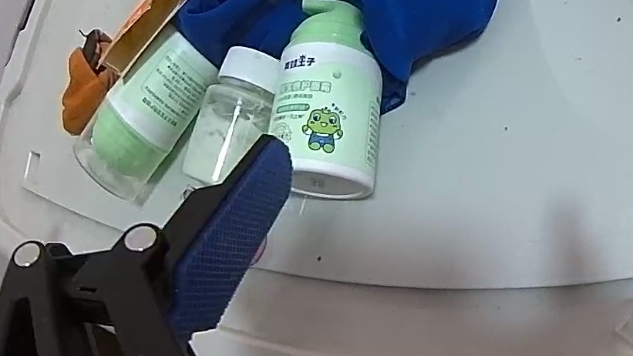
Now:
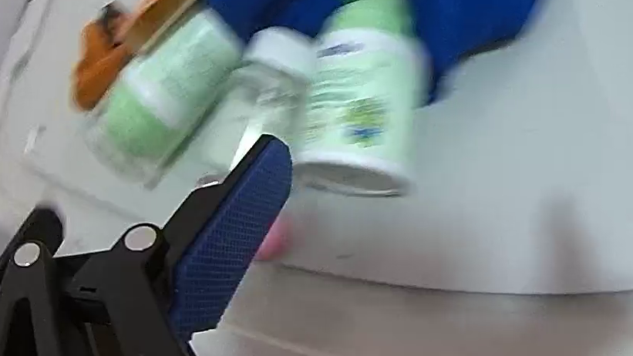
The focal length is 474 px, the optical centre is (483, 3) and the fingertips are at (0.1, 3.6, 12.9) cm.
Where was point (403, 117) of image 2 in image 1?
[358, 124]
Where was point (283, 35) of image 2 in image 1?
[252, 50]
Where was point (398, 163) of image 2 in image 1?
[358, 168]
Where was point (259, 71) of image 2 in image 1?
[231, 86]
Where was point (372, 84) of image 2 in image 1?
[327, 94]
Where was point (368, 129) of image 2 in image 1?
[327, 136]
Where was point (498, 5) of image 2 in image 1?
[451, 10]
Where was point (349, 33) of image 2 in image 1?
[306, 46]
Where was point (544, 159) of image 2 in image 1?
[508, 157]
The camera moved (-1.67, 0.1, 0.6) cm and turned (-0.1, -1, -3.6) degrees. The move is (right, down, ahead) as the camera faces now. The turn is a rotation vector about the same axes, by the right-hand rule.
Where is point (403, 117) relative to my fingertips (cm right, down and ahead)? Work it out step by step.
Match in image 1: (358, 124)
Lens distortion: too large to triangulate
Estimated depth ≈ 17.1 cm
Right of the camera = (x - centre x) × depth / focal length = (403 - 483) × 17.1 / 474 = -2.9 cm
Down from the camera = (y - centre y) × depth / focal length = (117 - 3) × 17.1 / 474 = 4.1 cm
Offset = (right, down, depth) - fingertips = (-2.9, 4.1, 17.1) - (0.1, 3.6, 12.9) = (-3.0, 0.5, 4.2) cm
Between the fingers? no
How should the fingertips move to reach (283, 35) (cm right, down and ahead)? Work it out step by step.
Match in image 1: (252, 50)
Lens distortion: too large to triangulate
Estimated depth ≈ 19.6 cm
Right of the camera ≈ -8.8 cm
Down from the camera ≈ 1.4 cm
Offset = (right, down, depth) - fingertips = (-8.8, 1.4, 19.6) - (0.1, 3.6, 12.9) = (-8.9, -2.2, 6.7) cm
Between the fingers? no
